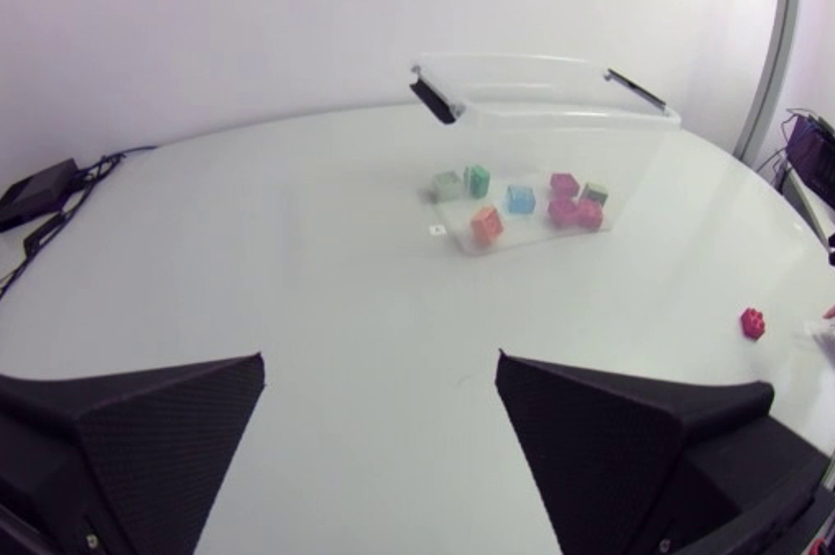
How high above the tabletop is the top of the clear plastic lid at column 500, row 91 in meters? 0.181
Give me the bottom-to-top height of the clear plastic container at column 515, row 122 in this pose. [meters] 0.180
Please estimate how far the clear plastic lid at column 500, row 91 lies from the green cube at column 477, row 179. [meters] 0.174
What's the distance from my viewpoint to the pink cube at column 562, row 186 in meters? 0.344
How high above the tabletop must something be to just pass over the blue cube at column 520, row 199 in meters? 0.086
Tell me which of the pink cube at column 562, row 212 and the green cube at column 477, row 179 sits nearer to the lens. green cube
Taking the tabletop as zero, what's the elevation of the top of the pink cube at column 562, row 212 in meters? 0.062
